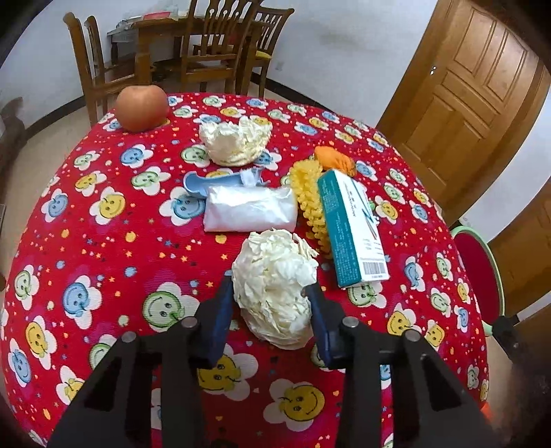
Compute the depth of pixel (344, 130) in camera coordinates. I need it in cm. Pixel (344, 130) sits about 33.8 cm away.
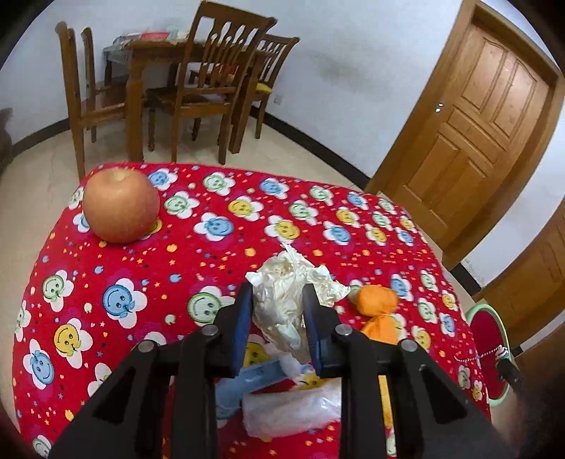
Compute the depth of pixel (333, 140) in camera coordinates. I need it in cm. Pixel (333, 140) sits about 163.6 cm away.
